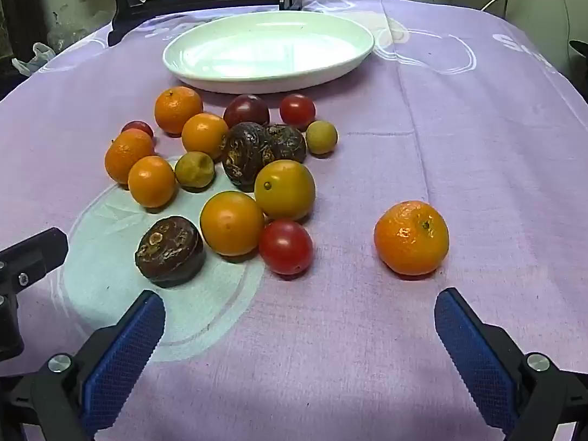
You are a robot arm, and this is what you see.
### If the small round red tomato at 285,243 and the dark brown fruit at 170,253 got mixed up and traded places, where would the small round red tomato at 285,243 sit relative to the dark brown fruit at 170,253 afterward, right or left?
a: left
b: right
a

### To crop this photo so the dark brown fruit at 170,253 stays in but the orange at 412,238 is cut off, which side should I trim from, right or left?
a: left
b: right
b

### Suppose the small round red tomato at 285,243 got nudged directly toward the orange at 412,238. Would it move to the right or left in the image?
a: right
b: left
a

